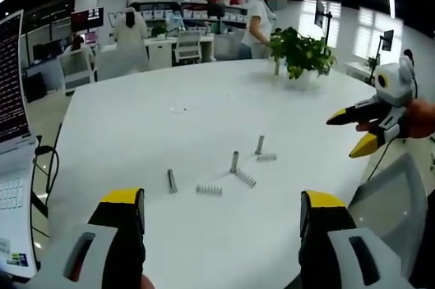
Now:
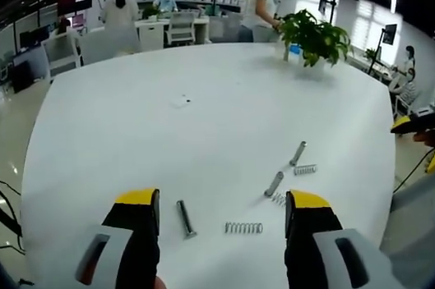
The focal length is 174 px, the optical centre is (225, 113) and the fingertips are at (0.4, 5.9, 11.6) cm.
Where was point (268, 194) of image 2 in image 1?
[233, 171]
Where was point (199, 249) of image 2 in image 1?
[177, 200]
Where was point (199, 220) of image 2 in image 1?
[180, 183]
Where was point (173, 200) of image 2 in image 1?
[164, 170]
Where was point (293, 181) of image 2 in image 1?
[256, 165]
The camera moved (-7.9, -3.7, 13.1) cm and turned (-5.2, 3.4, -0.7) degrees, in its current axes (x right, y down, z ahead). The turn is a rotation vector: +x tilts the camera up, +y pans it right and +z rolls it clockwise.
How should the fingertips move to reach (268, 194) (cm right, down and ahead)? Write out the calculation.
Same point in image 1: (233, 171)
Lens distortion: too large to triangulate
Depth ≈ 25.6 cm
Right of the camera ≈ 6.9 cm
Down from the camera ≈ 13.2 cm
Offset = (right, down, depth) - fingertips = (6.9, 13.2, 25.6) - (0.4, 5.9, 11.6) = (6.5, 7.3, 14.0) cm
Between the fingers? no
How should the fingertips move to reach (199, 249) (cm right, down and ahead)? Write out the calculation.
Same point in image 1: (177, 200)
Lens distortion: too large to triangulate
Depth ≈ 17.6 cm
Right of the camera ≈ -3.5 cm
Down from the camera ≈ 18.0 cm
Offset = (right, down, depth) - fingertips = (-3.5, 18.0, 17.6) - (0.4, 5.9, 11.6) = (-3.9, 12.1, 6.0) cm
Between the fingers? no
